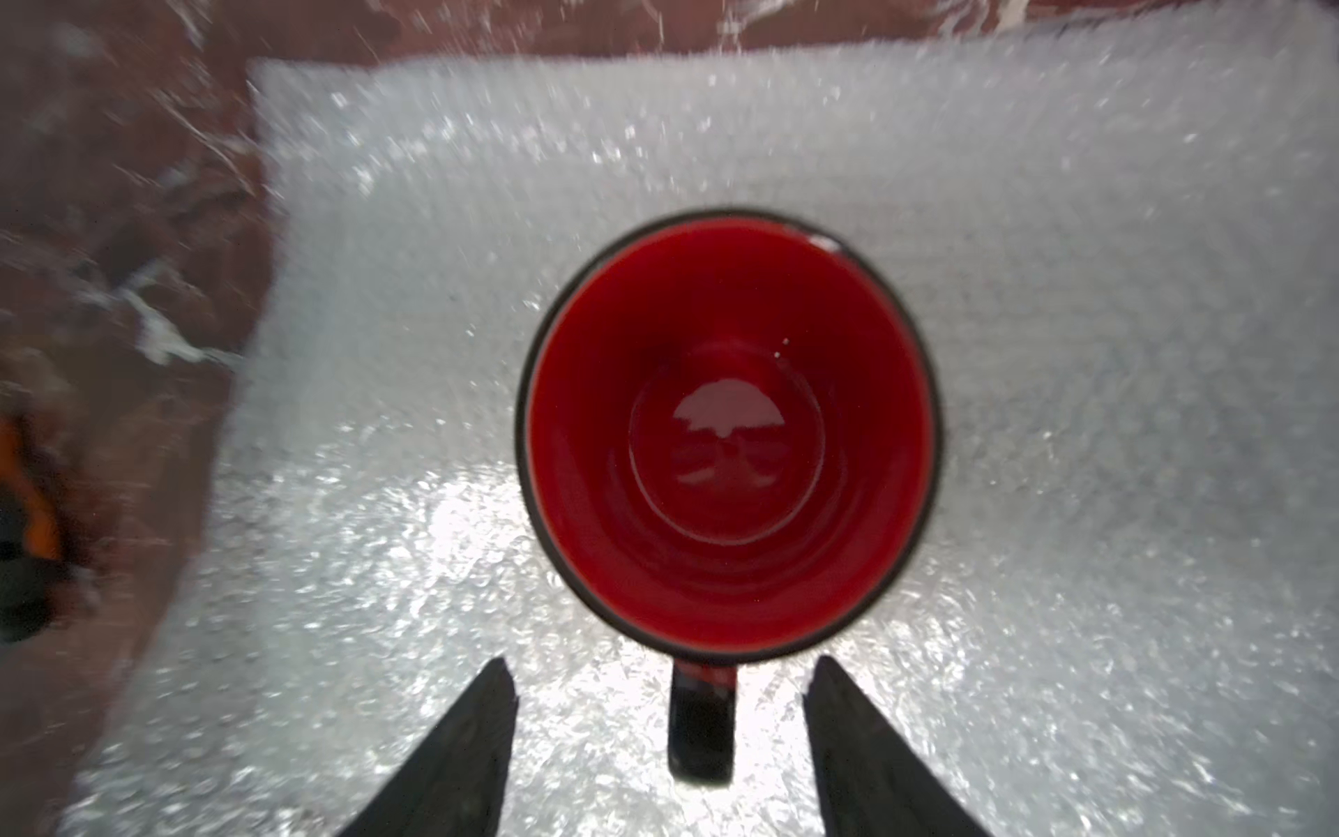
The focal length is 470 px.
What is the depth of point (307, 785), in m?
0.174
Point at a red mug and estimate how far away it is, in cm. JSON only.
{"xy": [729, 434], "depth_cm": 17.6}
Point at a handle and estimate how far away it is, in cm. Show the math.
Pixel: (700, 726)
Edge pixels: (668, 721), (735, 724)
Span in the image = sqrt((735 - 668)^2 + (724 - 721)^2) = 67 px
Real span ≈ 1.5 cm
Depth = focal length * real span / span in the image = 470 * 1.5 / 67 = 10.5 cm
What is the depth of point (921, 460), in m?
0.092
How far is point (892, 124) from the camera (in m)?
0.184
